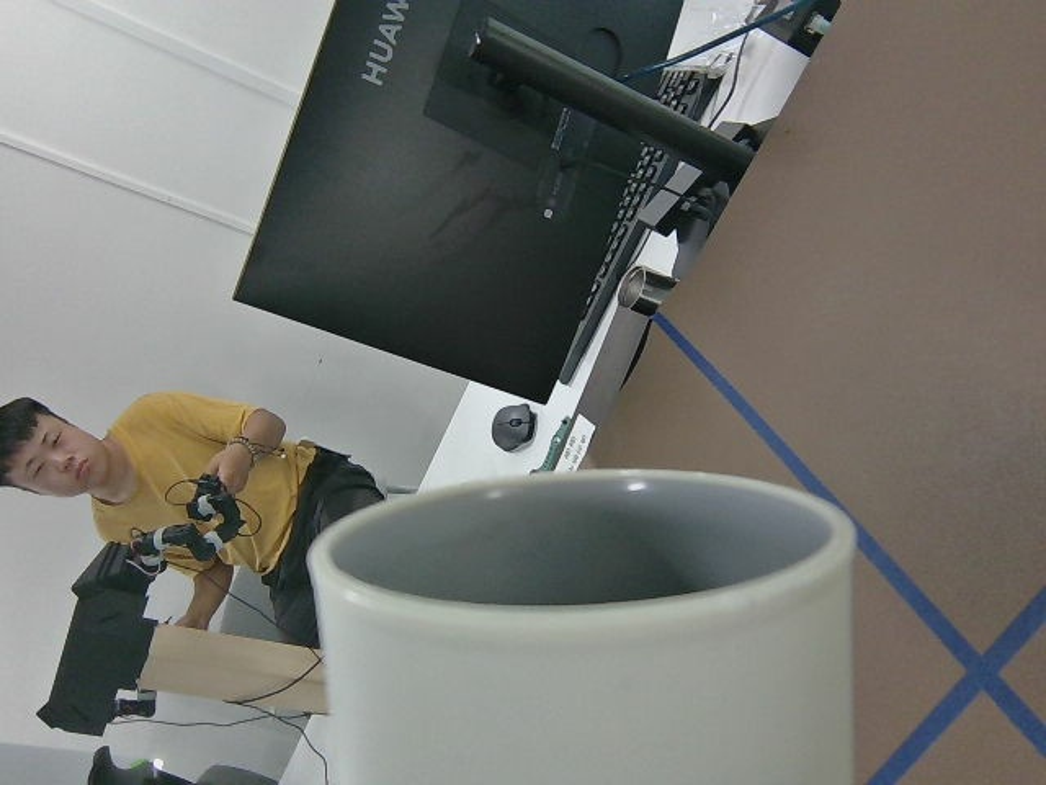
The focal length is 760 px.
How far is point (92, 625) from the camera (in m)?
1.432
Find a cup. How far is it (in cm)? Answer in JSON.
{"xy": [582, 628], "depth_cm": 10.4}
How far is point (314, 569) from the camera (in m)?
0.128
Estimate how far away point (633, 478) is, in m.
0.169
